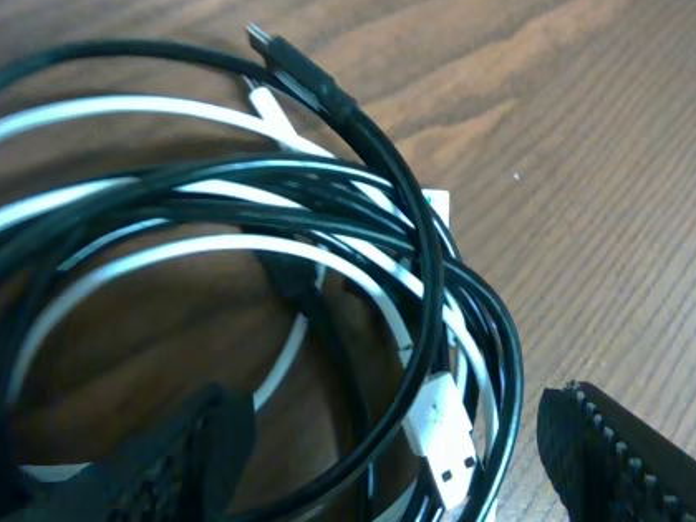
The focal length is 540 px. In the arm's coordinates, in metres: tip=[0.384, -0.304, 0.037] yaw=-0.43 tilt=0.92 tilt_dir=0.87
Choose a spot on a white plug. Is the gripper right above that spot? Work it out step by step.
White plug: pixel (443, 439)
Where the gripper would land: (336, 426)
Error right in the picture ≈ 0.017 m
Error up in the picture ≈ -0.003 m
Picture right, in the arm's axes = (cos(yaw), sin(yaw)) = (cos(-0.43), sin(-0.43)) = (0.909, -0.417)
Picture up, in the arm's axes = (-sin(yaw), cos(yaw)) = (0.417, 0.909)
Move = error right × picture right + error up × picture up = 0.017 × (0.909, -0.417) + (-0.003) × (0.417, 0.909) = (0.014, -0.010) m
Goal = tip + move = (0.384, -0.304) + (0.014, -0.010) = (0.398, -0.314) m
Length of the move = √(0.014² + (-0.010)²) = 0.017 m
Lined up (within 0.02 m)? 0.017 < 0.02, so yes
